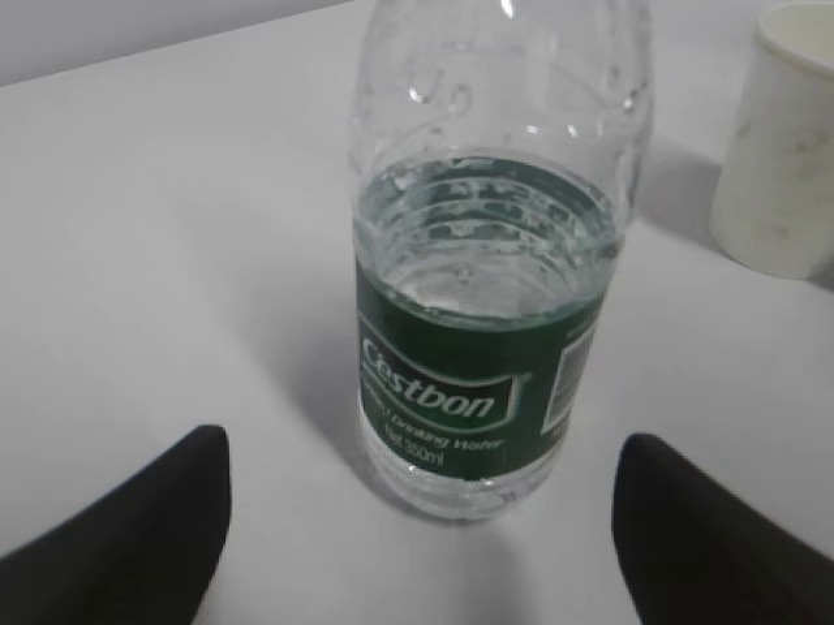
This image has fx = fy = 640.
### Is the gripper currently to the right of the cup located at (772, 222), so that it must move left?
No

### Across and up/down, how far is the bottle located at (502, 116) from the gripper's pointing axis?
Go 4.0 cm right and 3.8 cm up.

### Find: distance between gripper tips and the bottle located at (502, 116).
That's about 24.9 cm.

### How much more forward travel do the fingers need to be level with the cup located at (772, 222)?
Estimated 14.0 cm.

